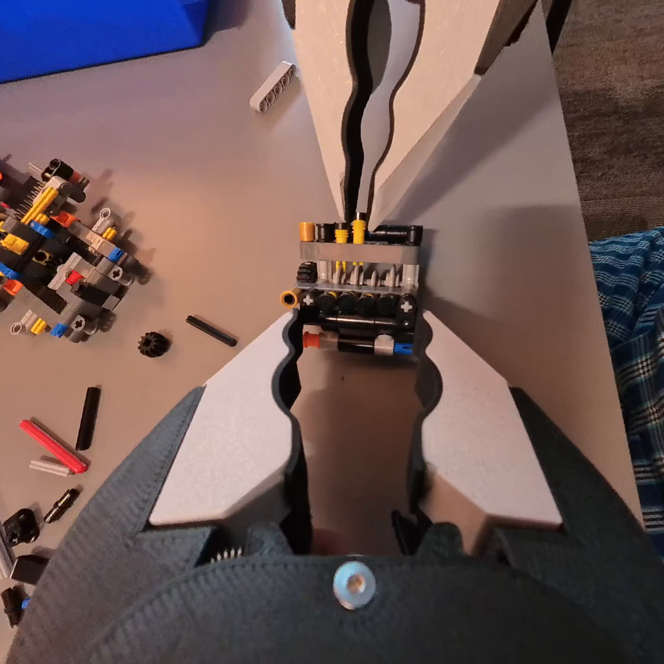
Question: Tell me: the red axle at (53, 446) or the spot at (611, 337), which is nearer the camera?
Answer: The red axle at (53, 446).

